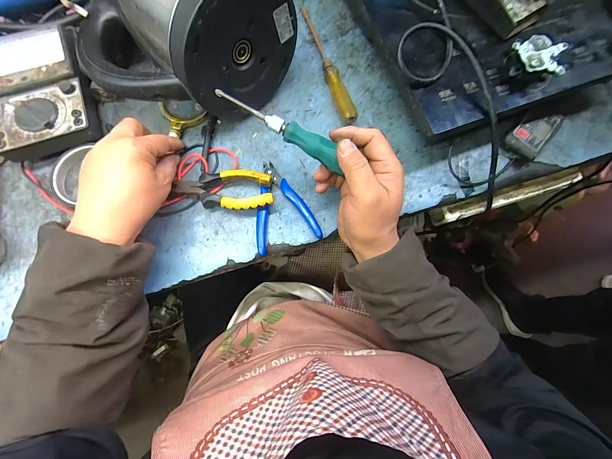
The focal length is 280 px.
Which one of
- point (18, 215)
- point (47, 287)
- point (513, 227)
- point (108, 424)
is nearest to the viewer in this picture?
point (47, 287)

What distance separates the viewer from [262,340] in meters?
0.355

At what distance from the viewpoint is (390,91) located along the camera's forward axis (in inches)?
16.04

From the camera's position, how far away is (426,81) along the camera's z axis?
13.14 inches

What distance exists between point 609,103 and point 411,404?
52.2 cm

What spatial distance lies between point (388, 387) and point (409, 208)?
0.214m

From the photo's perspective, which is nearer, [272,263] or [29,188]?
[29,188]

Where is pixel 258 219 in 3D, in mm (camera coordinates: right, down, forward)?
(-59, -12, 351)

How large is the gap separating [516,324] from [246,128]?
120.8 centimetres

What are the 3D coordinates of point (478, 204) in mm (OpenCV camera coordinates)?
(245, -35, 400)

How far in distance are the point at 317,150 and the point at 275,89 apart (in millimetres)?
152

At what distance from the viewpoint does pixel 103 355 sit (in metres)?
0.279

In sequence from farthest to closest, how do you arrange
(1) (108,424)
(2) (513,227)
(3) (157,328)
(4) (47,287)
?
(2) (513,227) → (3) (157,328) → (1) (108,424) → (4) (47,287)

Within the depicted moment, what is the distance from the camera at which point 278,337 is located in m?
0.350

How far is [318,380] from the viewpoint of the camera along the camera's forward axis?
216mm

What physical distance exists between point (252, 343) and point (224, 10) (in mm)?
366

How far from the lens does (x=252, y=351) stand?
0.346 metres

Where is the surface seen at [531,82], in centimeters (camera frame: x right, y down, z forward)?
(27.6, -18.1, 34.5)

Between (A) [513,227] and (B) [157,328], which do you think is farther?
(A) [513,227]

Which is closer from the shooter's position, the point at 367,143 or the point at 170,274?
the point at 367,143

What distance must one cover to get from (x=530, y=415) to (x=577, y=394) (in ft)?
2.492

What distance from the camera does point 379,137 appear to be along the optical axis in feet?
0.947

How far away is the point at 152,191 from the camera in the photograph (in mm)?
300
